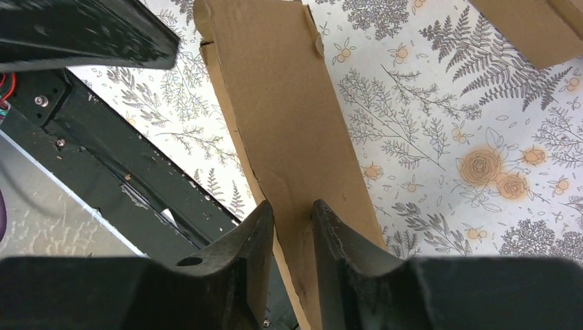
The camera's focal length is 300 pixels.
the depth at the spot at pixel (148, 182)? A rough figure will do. Roughly 15 in.
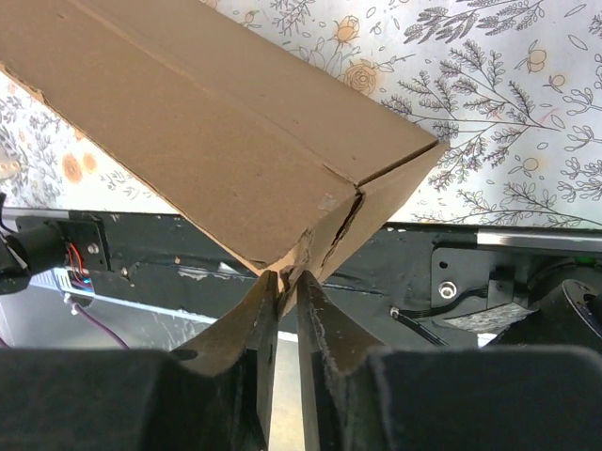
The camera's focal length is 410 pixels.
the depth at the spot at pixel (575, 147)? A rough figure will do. Roughly 11 in.
